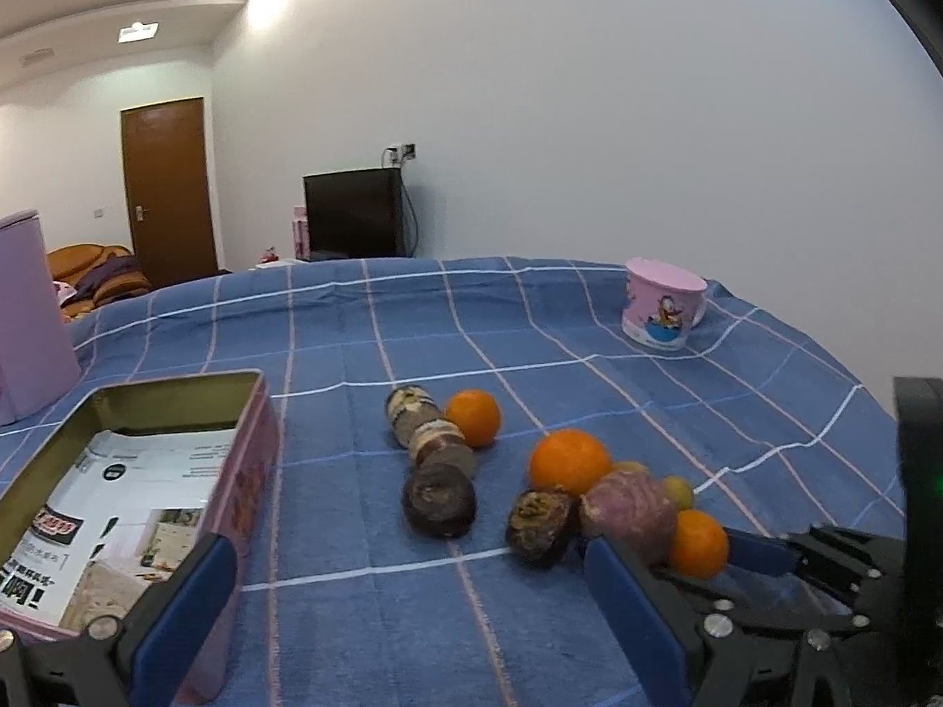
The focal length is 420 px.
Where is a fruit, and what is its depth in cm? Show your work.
Pixel: (473, 409)
Endpoints: (457, 393), (494, 437)
Apparent span = √((494 − 457)² + (437 − 393)²) = 57 px
Actual span ≈ 3.6 cm
Distance from the camera = focal length × actual span / apparent span = 420 × 3.6 / 57 = 26.5 cm
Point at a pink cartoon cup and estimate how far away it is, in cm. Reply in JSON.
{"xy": [664, 304], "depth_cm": 38.3}
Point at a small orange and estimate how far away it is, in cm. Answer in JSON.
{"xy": [568, 460], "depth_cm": 20.6}
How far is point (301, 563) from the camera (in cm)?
19.0
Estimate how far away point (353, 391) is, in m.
0.331
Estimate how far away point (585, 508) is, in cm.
17.1
